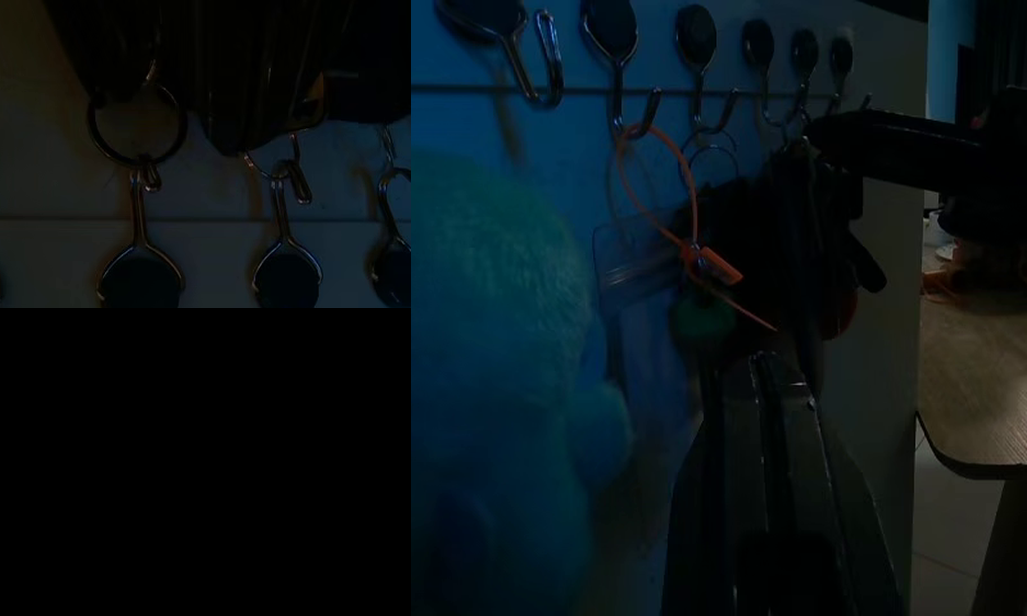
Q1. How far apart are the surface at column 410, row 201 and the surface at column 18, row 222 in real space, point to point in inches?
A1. roughly 5.1 inches

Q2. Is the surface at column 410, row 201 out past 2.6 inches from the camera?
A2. yes

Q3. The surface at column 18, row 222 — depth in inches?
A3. roughly 4.2 inches

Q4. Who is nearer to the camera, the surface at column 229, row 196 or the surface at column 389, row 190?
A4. the surface at column 229, row 196

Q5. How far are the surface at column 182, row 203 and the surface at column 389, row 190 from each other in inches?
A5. roughly 3.1 inches

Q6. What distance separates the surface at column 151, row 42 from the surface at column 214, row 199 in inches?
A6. roughly 1.9 inches

